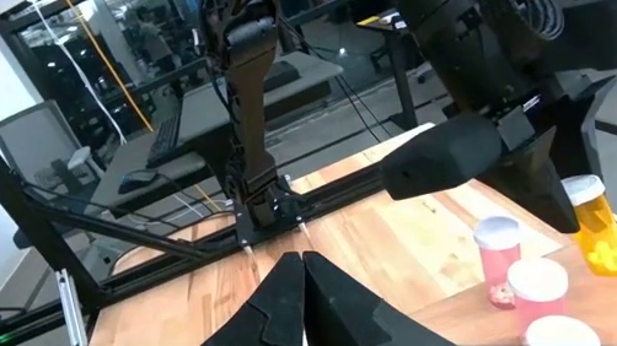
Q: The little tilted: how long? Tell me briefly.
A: I'd guess 68mm.
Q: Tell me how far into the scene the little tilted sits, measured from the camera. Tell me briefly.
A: Roughly 262mm from the viewpoint.
